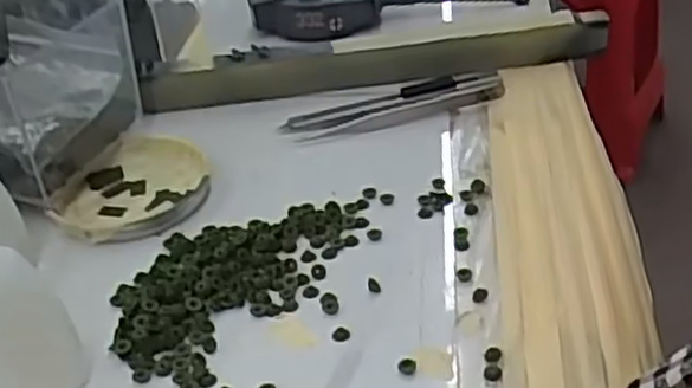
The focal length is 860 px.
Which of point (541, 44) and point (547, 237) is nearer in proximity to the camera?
point (547, 237)

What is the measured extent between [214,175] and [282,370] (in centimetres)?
14.3

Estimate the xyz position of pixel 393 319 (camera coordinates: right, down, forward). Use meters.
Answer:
(0.020, 0.054, 0.362)

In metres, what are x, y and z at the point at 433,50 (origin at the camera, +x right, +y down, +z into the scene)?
(0.053, -0.085, 0.519)

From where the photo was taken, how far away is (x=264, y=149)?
0.479 metres

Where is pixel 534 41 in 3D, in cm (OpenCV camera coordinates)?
(11.5, -9.2, 52.3)

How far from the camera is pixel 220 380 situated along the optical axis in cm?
34.1

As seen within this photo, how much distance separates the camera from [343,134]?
488mm

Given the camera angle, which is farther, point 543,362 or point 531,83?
point 531,83

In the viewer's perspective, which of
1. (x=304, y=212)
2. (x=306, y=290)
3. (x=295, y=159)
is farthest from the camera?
(x=295, y=159)

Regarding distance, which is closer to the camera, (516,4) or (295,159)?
(295,159)

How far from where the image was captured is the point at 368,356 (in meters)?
0.342

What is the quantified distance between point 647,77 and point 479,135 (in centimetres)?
148.7

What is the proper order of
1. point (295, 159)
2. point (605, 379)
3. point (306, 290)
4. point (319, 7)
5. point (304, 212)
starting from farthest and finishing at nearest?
point (319, 7) → point (295, 159) → point (304, 212) → point (306, 290) → point (605, 379)

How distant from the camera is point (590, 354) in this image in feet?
1.069

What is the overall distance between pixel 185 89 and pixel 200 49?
6.11 inches

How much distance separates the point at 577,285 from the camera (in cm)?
35.8

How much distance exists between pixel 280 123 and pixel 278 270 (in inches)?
5.14

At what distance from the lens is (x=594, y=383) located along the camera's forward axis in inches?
12.46

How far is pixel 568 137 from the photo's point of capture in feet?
1.499

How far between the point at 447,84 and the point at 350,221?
129mm

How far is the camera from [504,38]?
520 mm
